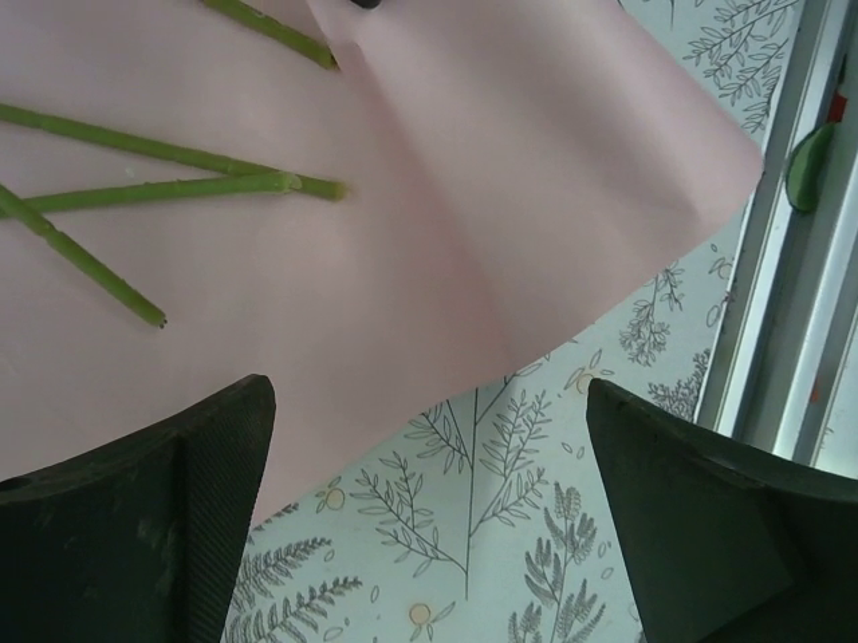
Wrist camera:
If you swept your gaze across the photo from one side edge to the other, which edge, right or left, should you start from to reach the stray stem at (90, 268) as early as possible? left
If the thin stem at (278, 181) is going to bump into the stray stem at (90, 268) by moving sideways, it has to move which way in the picture, right or left? left
